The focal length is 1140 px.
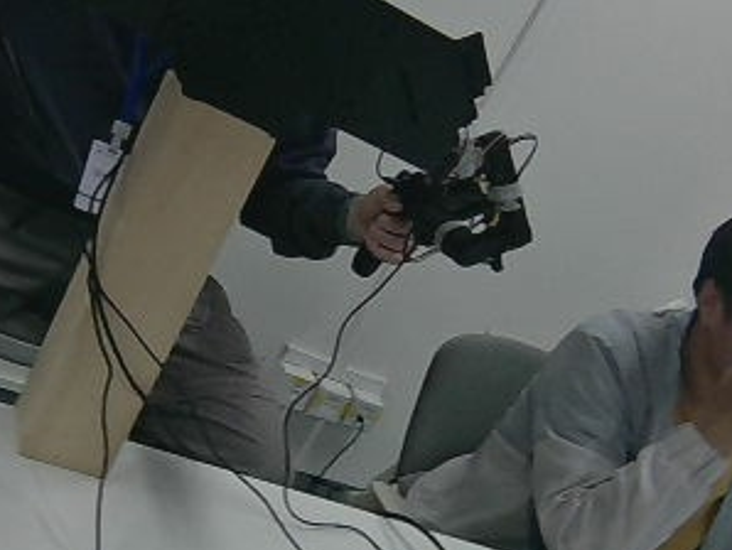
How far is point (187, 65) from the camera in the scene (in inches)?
33.65

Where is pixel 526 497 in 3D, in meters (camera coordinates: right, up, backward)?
(0.194, -0.269, -1.377)

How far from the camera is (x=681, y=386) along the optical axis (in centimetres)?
131.3

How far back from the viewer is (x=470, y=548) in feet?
3.971

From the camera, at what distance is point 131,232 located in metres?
0.919

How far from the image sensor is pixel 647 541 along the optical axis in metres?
1.243

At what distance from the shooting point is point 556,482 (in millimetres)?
1302

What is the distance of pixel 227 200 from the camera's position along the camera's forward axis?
36.59 inches

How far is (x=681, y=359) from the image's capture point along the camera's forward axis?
4.326ft

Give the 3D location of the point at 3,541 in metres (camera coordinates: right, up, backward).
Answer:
(-0.278, -0.205, -0.854)

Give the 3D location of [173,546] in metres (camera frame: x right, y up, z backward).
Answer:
(-0.165, -0.233, -0.959)

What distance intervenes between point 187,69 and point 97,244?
17.3 centimetres

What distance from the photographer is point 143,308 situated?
94.8 cm
